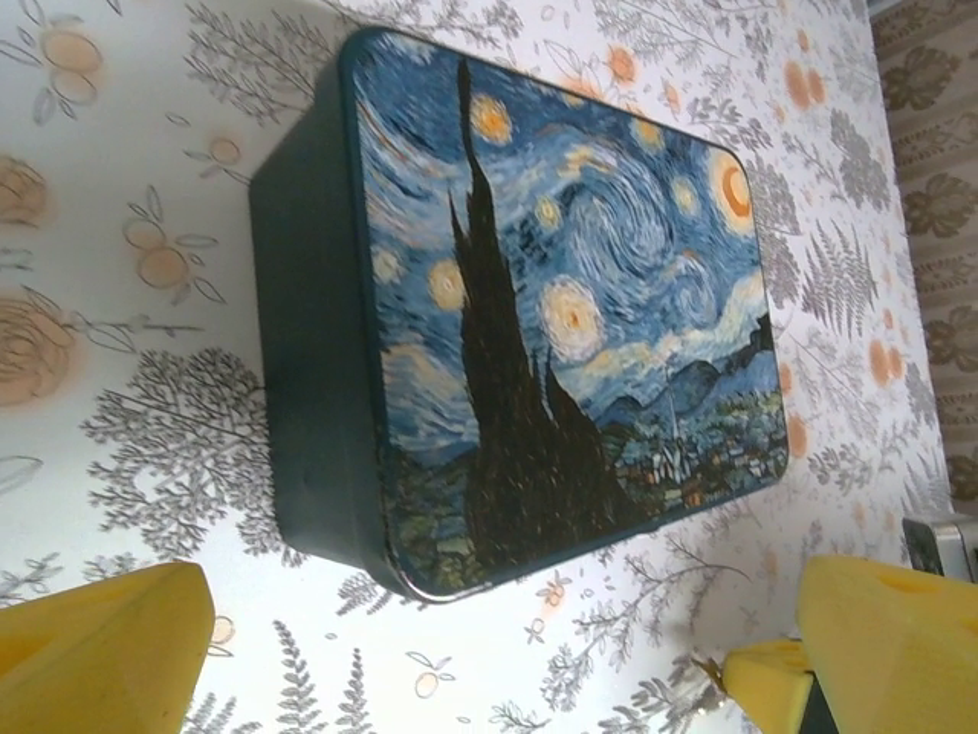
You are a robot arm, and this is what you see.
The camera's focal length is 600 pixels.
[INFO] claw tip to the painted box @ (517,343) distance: 2.6 inches
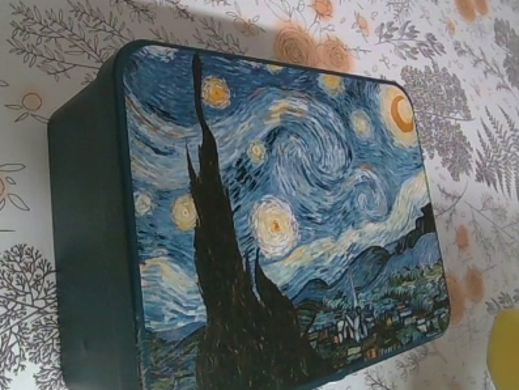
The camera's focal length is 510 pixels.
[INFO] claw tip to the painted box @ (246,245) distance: 3.5 inches
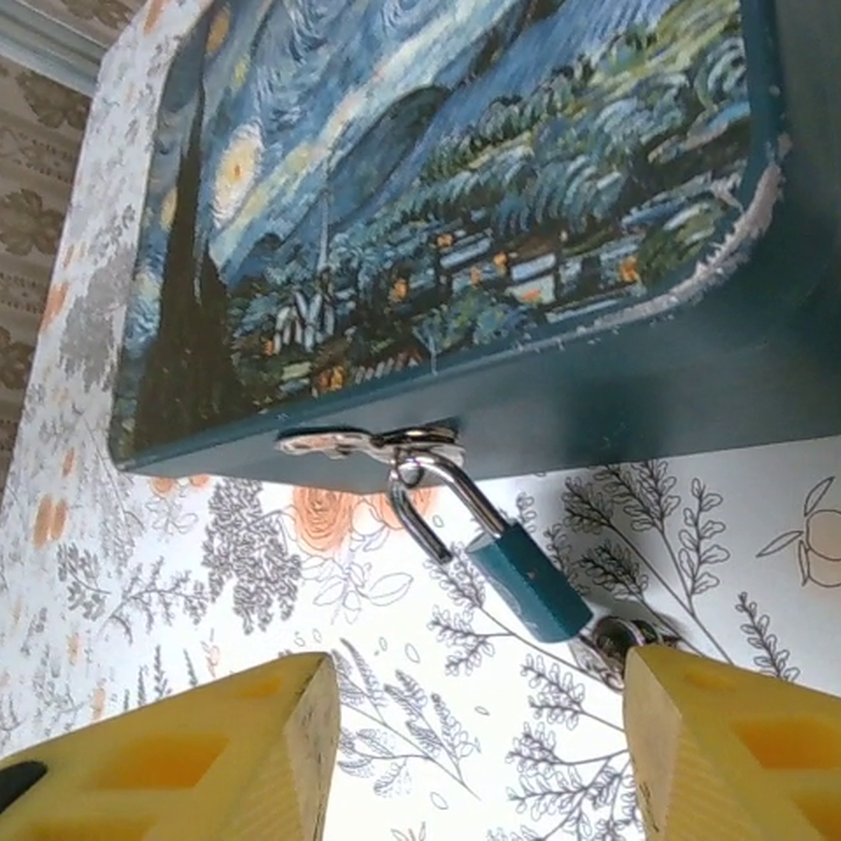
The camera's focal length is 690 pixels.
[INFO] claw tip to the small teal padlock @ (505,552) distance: 1.6 inches
